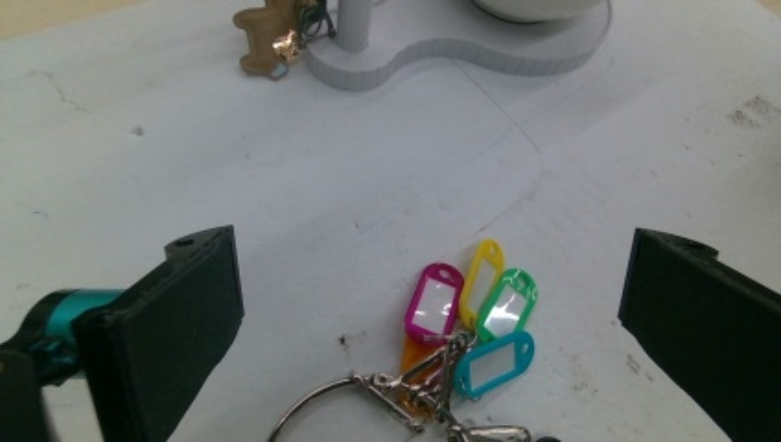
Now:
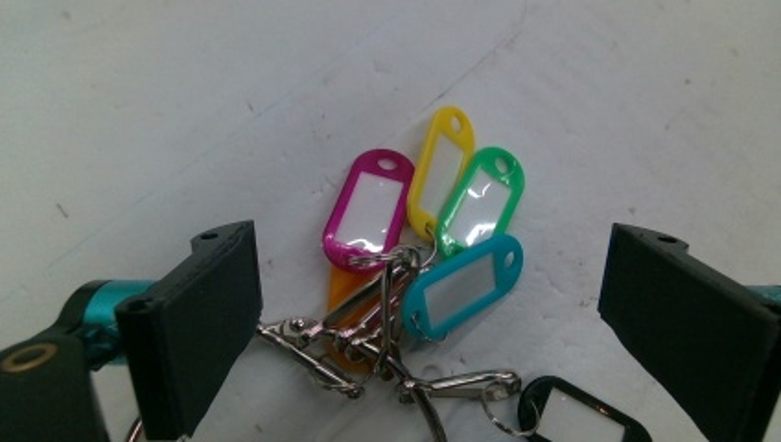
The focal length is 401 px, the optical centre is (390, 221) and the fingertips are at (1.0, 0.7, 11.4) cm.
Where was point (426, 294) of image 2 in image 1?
[470, 366]
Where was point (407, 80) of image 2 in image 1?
[460, 216]
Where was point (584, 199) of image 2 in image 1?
[579, 311]
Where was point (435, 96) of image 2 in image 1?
[478, 229]
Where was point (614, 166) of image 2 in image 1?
[601, 289]
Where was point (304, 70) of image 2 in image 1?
[393, 204]
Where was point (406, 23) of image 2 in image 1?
[461, 177]
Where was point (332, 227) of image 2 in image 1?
[410, 313]
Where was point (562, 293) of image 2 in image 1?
[561, 378]
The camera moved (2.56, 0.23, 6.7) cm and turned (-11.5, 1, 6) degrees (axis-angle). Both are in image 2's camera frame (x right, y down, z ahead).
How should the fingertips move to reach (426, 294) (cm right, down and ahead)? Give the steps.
Same point in image 1: (470, 366)
Lens distortion: small
With the camera's turn undone = (470, 366) rotated by (11.5, -1, -6) degrees = (469, 272)
Disparity in x = 469 - 426 = 43 px
Pixels from centre = 469 - 390 = 79 px
Depth = (focal length * move right - pixels from centre * move ahead) / disparity = (401 * 2.56 - 79 * 6.7) / 43 = (1026.56 - 529.3) / 43 = 497.26 / 43 = 11.6 cm
Right of the camera = (x - centre x) * depth / focal length = (426 - 390) * 11.6 / 401 = 1.0 cm
Down from the camera = (y - centre y) * depth / focal length = (294 - 221) * 11.6 / 401 = 2.1 cm
From the fingertips = (right, down, depth) - fingertips = (1.0, 2.1, 11.6) - (1.0, 0.7, 11.4) = (0.0, 1.4, 0.2) cm
Would the fingertips close on that exact spot? maybe
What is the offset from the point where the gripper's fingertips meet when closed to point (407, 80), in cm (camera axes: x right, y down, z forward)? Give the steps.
Same point in image 1: (460, 216)
Lens distortion: small
With the camera's turn undone = (460, 216) rotated by (11.5, -1, -6) degrees = (449, 127)
Disparity in y = 127 - 80 = 47 px
Pixels from centre = 127 - 221 = -94 px
Depth = (focal length * move down - pixels from centre * move ahead) / disparity = (401 * 0.23 - (-94) * 6.7) / 47 = (92.23 - (-629.8)) / 47 = 722.03 / 47 = 15.4 cm
Right of the camera = (x - centre x) * depth / focal length = (407 - 390) * 15.4 / 401 = 0.7 cm
Down from the camera = (y - centre y) * depth / focal length = (80 - 221) * 15.4 / 401 = -5.4 cm
From the fingertips = (right, down, depth) - fingertips = (0.7, -5.4, 15.4) - (1.0, 0.7, 11.4) = (-0.3, -6.1, 4.0) cm
Would the fingertips close on that exact spot? no
